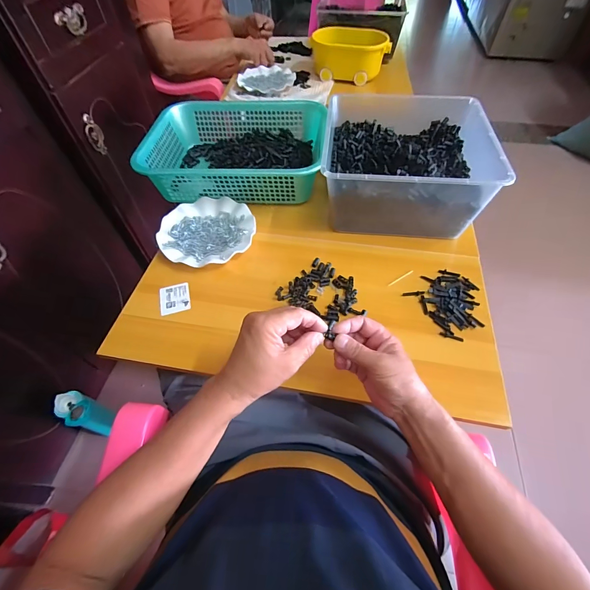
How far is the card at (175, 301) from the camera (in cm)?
54.6
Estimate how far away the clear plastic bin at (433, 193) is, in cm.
63.4
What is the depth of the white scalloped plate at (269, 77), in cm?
102.9
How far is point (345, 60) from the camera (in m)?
0.944
